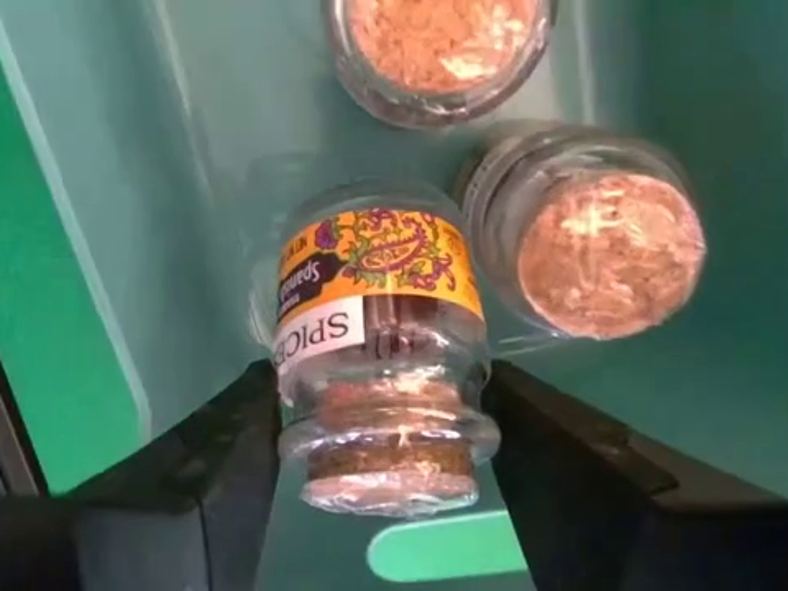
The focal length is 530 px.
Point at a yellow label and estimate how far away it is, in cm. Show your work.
Location: (370, 251)
Endpoints: (280, 268), (468, 260)
Size in the image = sqrt((468 - 280)^2 + (268 - 260)^2) = 188 px
Actual size: about 3.6 cm
Depth = focal length * actual size / size in the image = 530 * 3.6 / 188 = 10.1 cm
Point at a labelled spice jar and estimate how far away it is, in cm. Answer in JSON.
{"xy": [381, 353], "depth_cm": 8.6}
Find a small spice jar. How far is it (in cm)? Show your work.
Location: (435, 56)
Endpoints: (335, 64), (536, 64)
Size in the image = 536 - 335 = 201 px
Actual size: about 3.2 cm
Depth = focal length * actual size / size in the image = 530 * 3.2 / 201 = 8.4 cm
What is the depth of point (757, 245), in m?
0.11
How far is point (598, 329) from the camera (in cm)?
9.0
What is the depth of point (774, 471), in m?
0.10
